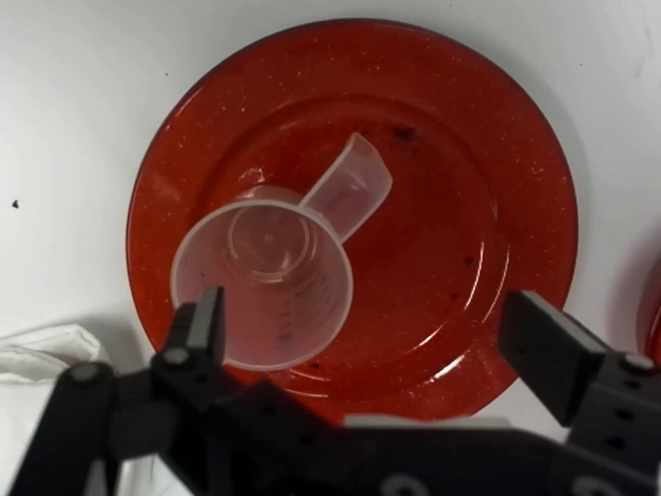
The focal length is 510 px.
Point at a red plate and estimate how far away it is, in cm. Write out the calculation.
Location: (468, 236)
Edges: (156, 134), (564, 299)
Span in pixels = √((564 - 156)² + (299 - 134)²) = 440 px
Physical span ≈ 24.8 cm
Distance = focal length × physical span / span in pixels = 510 × 24.8 / 440 = 28.7 cm
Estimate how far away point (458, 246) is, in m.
0.303
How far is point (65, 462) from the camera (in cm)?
8.4
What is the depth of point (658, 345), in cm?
27.4
